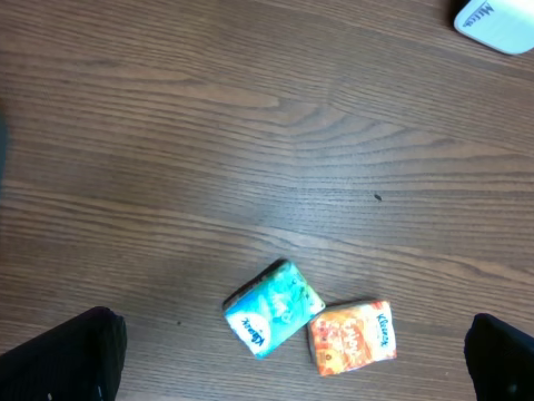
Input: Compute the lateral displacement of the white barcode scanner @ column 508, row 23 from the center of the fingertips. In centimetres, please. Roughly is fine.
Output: Looks like 21cm right.
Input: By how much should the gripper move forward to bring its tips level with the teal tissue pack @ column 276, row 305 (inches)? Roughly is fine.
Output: Roughly 7in ahead of the tips.
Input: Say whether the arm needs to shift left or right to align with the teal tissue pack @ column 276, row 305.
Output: left
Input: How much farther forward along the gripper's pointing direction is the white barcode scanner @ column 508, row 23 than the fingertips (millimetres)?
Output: About 313mm along the axis.
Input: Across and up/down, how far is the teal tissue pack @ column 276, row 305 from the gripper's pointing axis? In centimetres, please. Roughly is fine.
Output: Move 1cm left and 14cm down.
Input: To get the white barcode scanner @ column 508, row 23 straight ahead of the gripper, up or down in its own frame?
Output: It's up in the gripper's frame.
